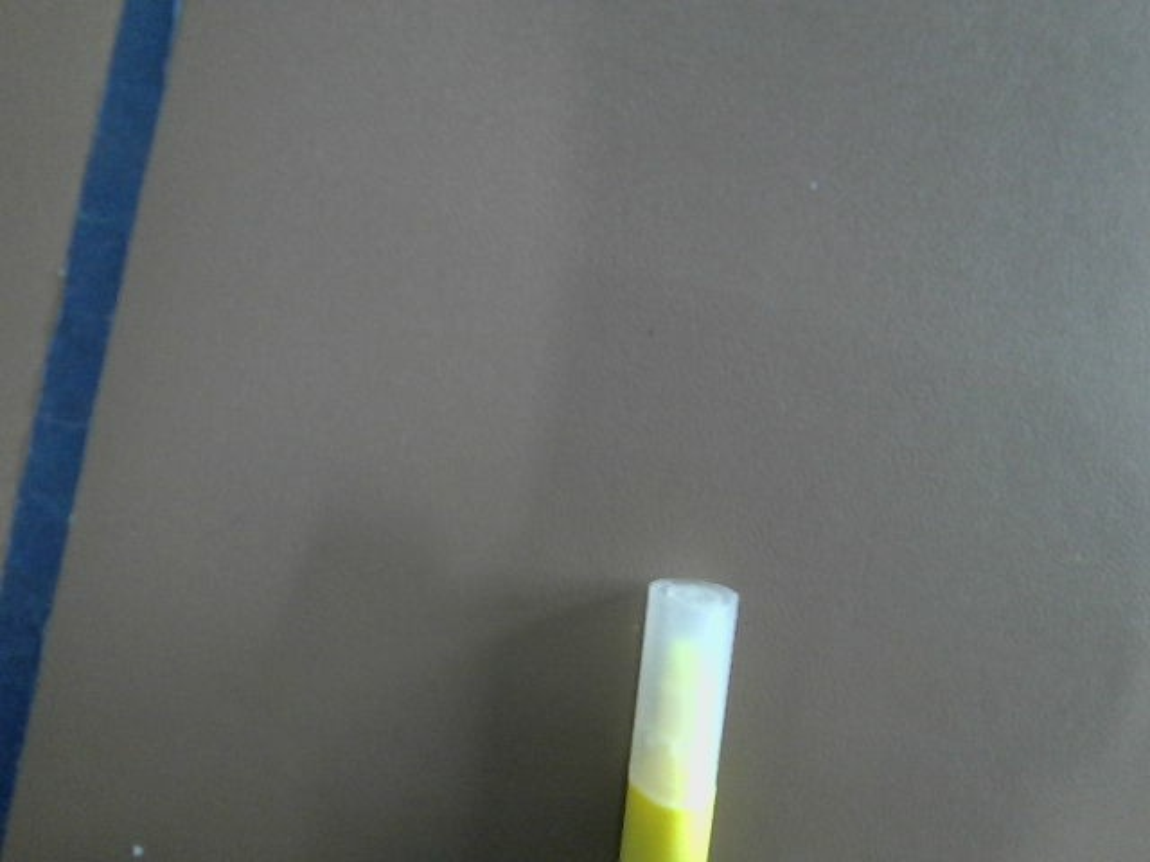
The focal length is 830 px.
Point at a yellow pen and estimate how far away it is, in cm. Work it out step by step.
Pixel: (689, 629)
Edge pixels: (634, 718), (722, 727)
Size in the image = √((722 − 634)² + (727 − 718)²) = 88 px
Real size ≈ 1.5 cm
Depth = focal length × real size ÷ size in the image = 830 × 1.5 ÷ 88 = 14.1 cm
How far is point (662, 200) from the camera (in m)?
0.144
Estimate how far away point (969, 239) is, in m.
0.146
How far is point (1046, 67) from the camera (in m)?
0.143
